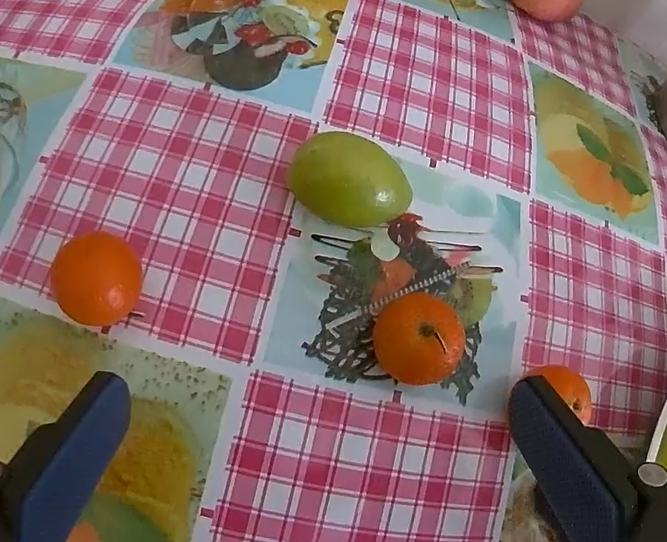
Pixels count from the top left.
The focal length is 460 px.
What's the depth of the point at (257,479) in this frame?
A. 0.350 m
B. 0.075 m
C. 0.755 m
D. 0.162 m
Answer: D
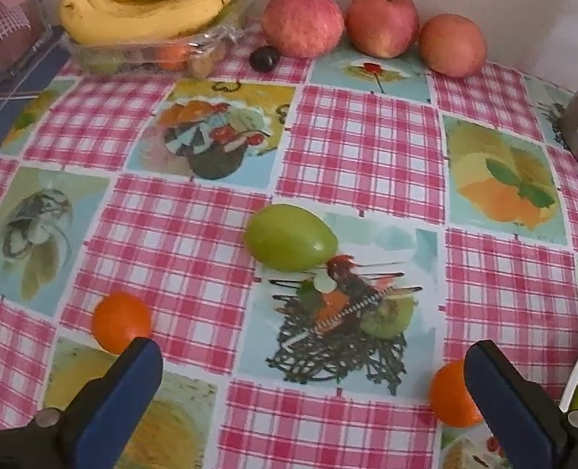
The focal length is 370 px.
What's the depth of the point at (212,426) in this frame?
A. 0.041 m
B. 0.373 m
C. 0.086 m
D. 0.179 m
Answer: D
